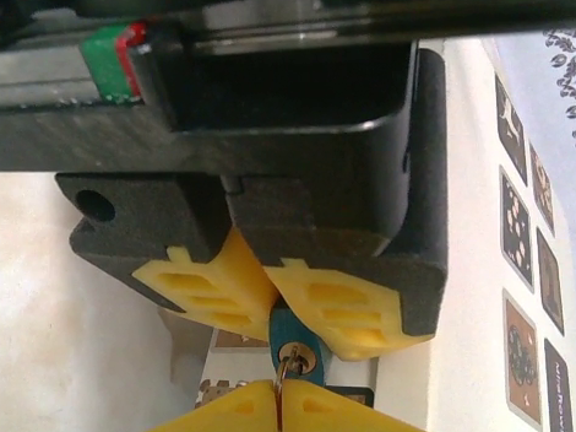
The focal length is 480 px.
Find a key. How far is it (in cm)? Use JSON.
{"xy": [278, 389], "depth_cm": 8.6}
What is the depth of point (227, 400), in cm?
8.1
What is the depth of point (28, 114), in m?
0.053
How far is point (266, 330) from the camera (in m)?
0.107
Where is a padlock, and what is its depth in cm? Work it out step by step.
Pixel: (281, 330)
Edges: (269, 341), (322, 341)
Span in pixels = 322 - 269 = 53 px
True span ≈ 1.1 cm
Depth = focal length · true span / span in pixels = 480 · 1.1 / 53 = 10.0 cm
